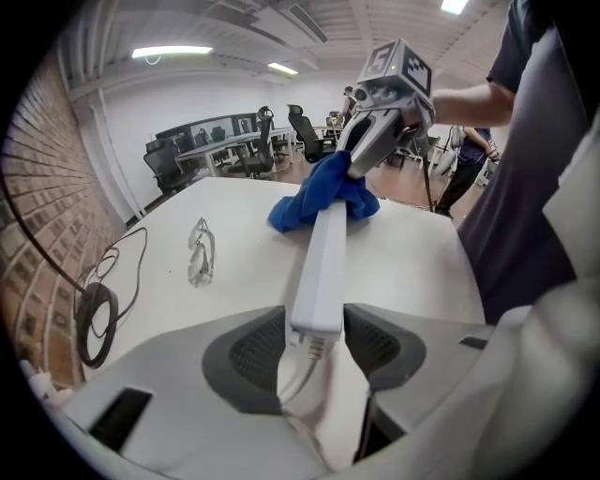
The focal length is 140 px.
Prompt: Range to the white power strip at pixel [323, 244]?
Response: Approximately 132 mm.

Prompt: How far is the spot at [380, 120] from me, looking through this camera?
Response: About 130 mm from the camera.

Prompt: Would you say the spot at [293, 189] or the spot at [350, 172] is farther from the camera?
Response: The spot at [293, 189], by depth.

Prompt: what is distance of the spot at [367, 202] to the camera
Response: Maybe 195 mm.

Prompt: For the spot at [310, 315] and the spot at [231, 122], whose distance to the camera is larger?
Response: The spot at [231, 122] is farther.

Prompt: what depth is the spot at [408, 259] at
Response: 175 mm or so.

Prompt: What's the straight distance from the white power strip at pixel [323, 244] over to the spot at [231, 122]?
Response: 4955 mm or so.

